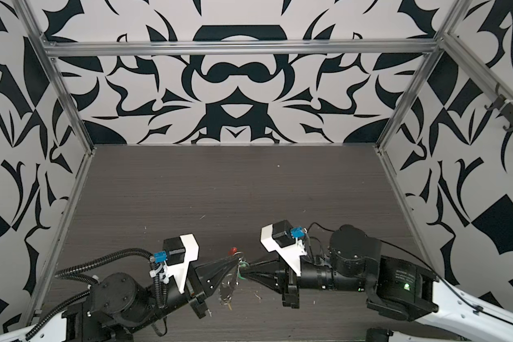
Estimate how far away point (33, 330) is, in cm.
47.6
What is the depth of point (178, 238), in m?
0.46
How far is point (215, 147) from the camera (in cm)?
127.3
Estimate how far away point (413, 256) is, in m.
0.50
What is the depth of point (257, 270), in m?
0.53
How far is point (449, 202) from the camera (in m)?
0.91
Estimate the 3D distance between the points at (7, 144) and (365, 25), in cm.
106.4
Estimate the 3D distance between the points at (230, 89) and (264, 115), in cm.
17.0
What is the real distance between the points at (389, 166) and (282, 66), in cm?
60.1
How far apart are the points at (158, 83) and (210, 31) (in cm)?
26.0
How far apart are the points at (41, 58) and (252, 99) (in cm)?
69.8
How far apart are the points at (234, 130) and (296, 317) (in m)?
0.70
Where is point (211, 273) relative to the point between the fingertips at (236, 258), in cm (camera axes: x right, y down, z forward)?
-4.3, 1.7, -3.1
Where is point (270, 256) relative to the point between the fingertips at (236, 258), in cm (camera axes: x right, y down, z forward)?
5.8, -0.5, -0.4
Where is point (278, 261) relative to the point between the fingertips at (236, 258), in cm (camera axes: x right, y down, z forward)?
7.0, 0.3, -1.1
